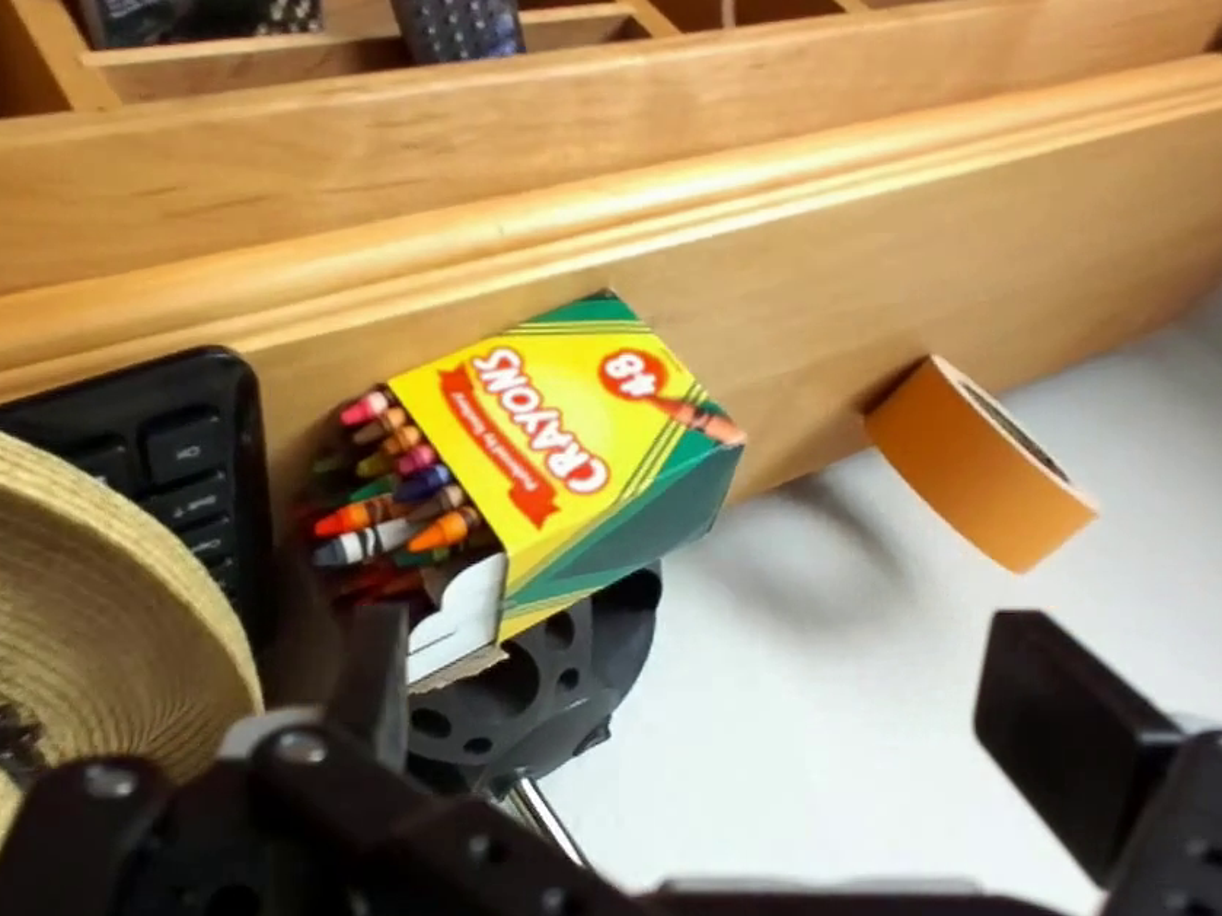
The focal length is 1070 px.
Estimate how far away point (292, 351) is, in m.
0.29
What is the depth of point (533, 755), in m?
0.41
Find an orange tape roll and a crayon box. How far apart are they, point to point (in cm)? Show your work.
Orange tape roll: pixel (983, 466), depth ≈ 54.4 cm
Crayon box: pixel (552, 452), depth ≈ 32.0 cm
Difference in the image plane ≈ 23.3 cm
Depth difference = 54.4 − 32.0 = 22.4 cm
Distance = √(difference in the image plane² + depth difference²) = √(23.3² + 22.4²) = 32.3 cm
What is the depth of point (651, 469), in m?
0.32
